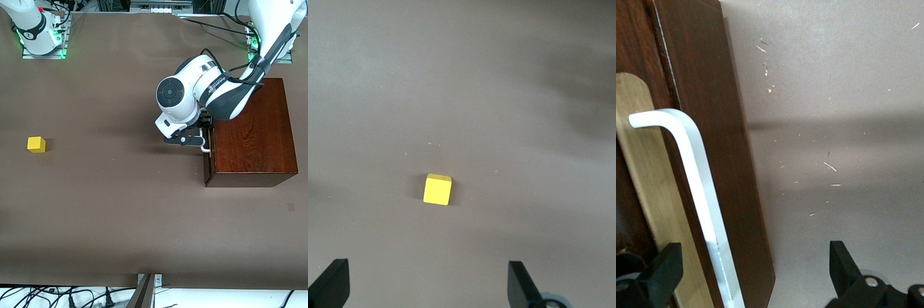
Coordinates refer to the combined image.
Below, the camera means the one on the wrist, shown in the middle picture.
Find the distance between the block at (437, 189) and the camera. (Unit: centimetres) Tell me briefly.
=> About 53 centimeters from the camera.
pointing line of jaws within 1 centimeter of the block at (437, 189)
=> No
